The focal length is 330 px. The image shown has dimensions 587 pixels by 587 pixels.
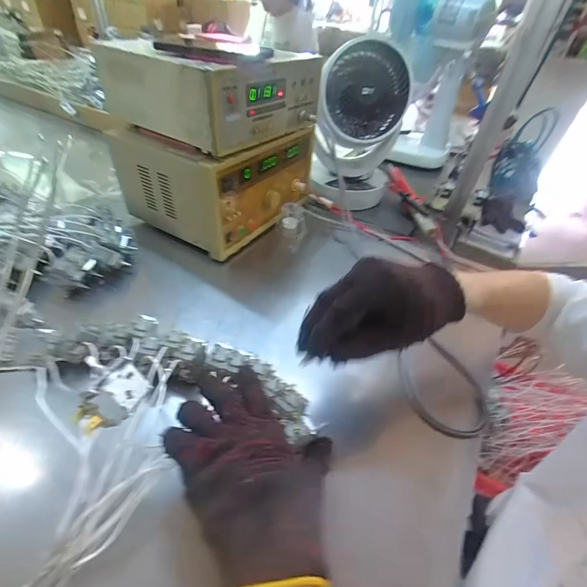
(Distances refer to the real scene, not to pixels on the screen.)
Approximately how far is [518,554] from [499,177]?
4.064 feet

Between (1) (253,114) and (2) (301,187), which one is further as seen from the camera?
(2) (301,187)

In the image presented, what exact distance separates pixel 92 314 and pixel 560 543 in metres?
0.620

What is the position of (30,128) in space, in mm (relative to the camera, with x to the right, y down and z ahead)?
(-956, -600, 1186)

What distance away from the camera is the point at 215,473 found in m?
0.236

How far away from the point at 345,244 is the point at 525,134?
0.934 meters

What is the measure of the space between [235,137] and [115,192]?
0.389m

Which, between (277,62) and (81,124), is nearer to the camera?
(277,62)

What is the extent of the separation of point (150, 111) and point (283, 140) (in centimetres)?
22.9

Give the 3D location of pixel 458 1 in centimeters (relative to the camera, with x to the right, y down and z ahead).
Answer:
(39.8, -70.5, 78.8)

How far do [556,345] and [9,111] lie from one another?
1.743 metres

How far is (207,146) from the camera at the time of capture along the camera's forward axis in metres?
0.487

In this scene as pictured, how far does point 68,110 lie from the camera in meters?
1.012

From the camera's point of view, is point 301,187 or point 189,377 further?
point 301,187

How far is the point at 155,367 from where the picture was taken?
34.7 cm

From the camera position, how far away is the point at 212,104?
0.424m

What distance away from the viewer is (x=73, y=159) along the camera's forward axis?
3.622 ft

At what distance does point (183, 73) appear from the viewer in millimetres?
432

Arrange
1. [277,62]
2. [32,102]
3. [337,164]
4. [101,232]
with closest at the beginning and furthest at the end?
[277,62] → [101,232] → [337,164] → [32,102]

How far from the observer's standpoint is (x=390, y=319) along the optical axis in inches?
11.84

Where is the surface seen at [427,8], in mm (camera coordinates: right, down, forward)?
(363, -774, 885)

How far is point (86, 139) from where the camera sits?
1064mm

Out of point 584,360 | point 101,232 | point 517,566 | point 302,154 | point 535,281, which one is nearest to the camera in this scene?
point 517,566
